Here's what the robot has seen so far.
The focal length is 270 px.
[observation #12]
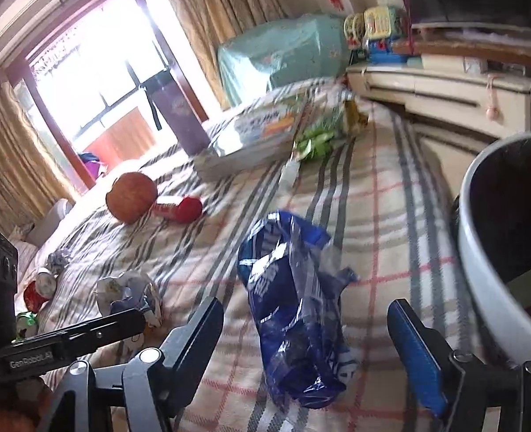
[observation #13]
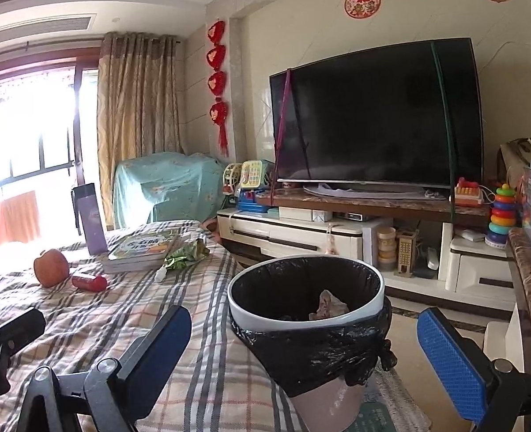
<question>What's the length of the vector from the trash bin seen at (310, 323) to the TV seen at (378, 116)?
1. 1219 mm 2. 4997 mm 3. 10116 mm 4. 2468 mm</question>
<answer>1</answer>
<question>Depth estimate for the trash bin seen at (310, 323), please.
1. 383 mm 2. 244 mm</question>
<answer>2</answer>
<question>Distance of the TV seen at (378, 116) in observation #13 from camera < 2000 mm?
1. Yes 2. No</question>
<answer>1</answer>
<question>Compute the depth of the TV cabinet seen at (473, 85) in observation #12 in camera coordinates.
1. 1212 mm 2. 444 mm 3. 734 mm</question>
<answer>3</answer>
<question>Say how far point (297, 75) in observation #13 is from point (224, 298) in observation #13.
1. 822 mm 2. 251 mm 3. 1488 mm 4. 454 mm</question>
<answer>3</answer>
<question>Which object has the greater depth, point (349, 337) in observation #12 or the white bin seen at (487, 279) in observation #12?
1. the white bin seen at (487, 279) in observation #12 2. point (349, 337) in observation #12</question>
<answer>2</answer>
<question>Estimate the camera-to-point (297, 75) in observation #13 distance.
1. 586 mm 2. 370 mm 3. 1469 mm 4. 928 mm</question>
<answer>3</answer>
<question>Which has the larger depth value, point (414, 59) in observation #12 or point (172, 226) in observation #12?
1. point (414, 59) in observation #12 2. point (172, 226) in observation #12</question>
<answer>1</answer>
